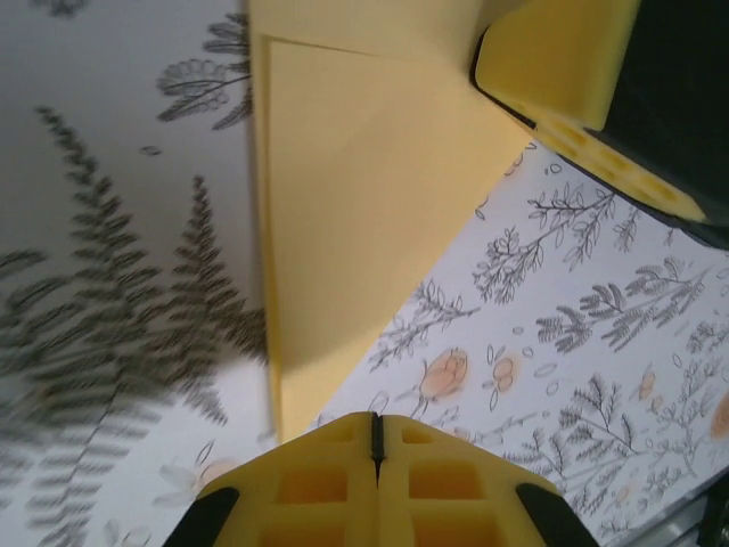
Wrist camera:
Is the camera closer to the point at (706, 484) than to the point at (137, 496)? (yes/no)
No.
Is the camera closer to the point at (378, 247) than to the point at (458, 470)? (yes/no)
No.
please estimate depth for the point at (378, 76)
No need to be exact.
Maybe 105 millimetres.
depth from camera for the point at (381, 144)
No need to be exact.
The point at (381, 144) sits about 110 millimetres away.
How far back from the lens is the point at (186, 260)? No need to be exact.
It's about 98 millimetres away.
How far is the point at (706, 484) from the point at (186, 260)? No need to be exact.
approx 347 millimetres
